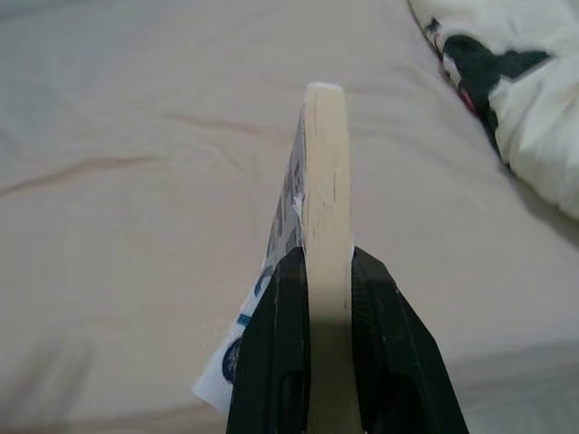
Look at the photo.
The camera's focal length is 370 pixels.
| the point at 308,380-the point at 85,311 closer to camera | the point at 308,380 |
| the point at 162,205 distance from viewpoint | 468 millimetres |
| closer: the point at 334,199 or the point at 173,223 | the point at 334,199 |
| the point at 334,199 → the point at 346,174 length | 11 millimetres |
